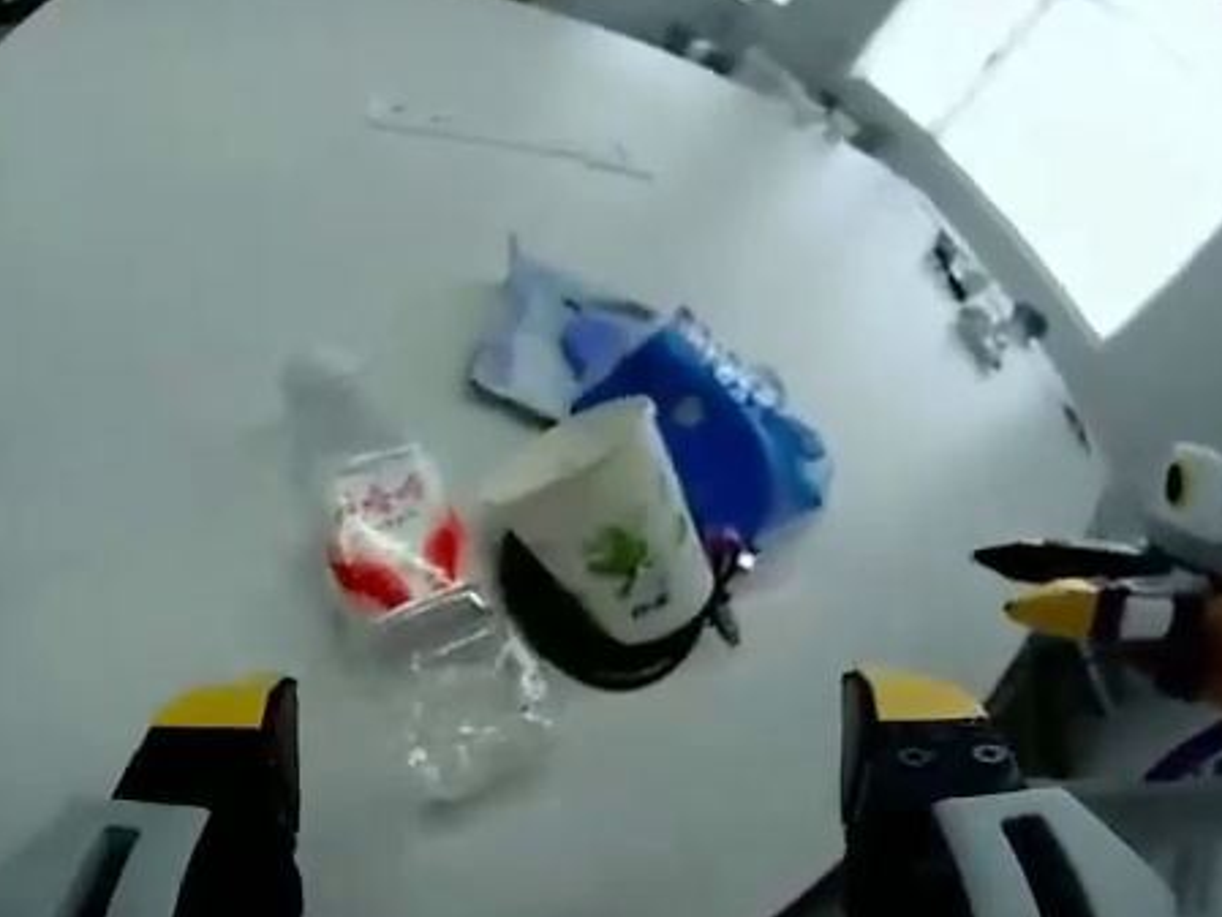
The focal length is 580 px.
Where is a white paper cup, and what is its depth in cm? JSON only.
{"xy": [594, 502], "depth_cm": 19.5}
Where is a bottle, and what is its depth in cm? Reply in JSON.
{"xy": [376, 493], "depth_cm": 18.2}
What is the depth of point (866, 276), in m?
0.678
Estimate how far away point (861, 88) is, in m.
2.117
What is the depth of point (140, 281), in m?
0.243
